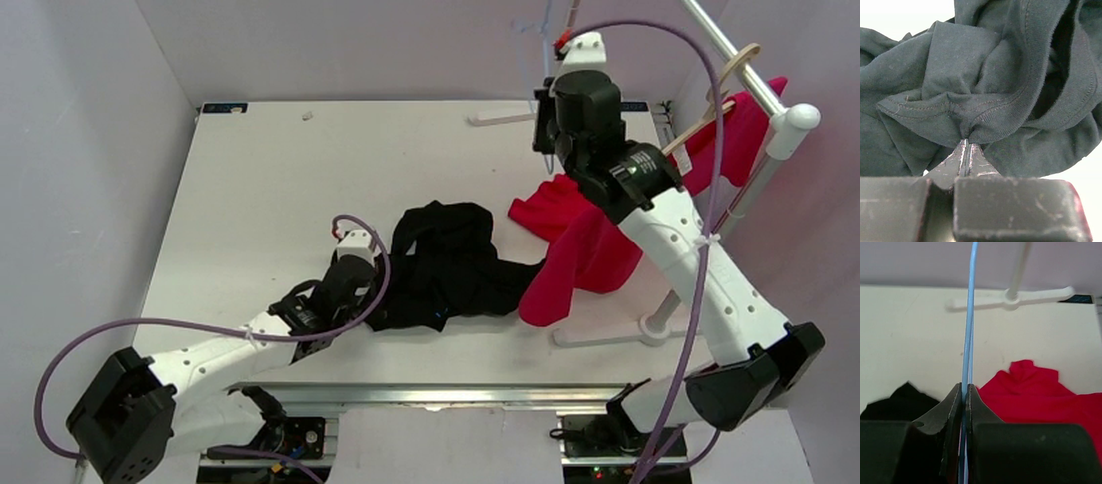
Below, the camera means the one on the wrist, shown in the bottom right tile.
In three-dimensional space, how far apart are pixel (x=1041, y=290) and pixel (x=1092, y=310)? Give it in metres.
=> ~0.161 metres
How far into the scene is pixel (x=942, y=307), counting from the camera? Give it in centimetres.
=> ~56.8 centimetres
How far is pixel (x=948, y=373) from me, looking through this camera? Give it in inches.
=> ~19.9 inches
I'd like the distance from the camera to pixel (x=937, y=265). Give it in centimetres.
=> ~56.3 centimetres
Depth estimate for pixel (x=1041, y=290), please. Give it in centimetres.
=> ~57.3 centimetres
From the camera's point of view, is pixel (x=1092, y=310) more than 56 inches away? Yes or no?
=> No
